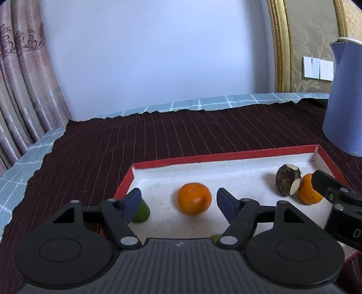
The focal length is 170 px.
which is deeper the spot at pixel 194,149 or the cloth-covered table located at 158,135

The cloth-covered table located at 158,135.

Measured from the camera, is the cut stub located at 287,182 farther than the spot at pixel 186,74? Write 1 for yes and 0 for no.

0

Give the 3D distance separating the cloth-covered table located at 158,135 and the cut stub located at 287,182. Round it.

29 centimetres.

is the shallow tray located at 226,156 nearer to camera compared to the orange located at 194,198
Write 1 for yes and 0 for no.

0

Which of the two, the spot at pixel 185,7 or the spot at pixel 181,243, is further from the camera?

The spot at pixel 185,7.

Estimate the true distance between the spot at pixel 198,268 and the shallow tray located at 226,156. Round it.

21 centimetres.

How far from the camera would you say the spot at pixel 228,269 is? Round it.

5 centimetres.

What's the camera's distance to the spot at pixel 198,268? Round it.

5 centimetres.

